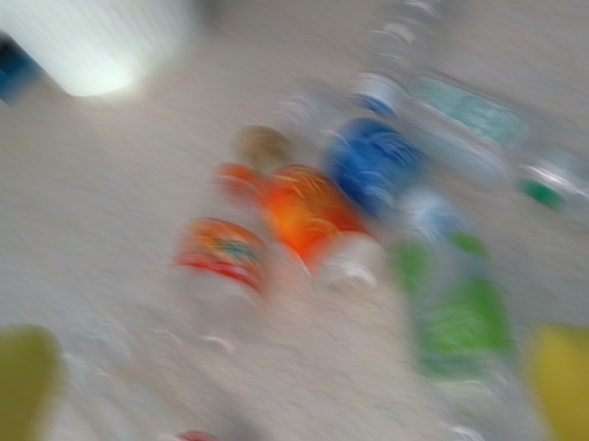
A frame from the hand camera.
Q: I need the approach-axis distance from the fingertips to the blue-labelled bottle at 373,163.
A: 0.244 m
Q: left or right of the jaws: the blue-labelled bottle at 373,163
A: right
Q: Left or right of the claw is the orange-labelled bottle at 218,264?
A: left
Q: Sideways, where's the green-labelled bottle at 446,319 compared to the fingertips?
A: right 0.091 m
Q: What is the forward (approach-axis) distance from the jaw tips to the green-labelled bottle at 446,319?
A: 0.139 m
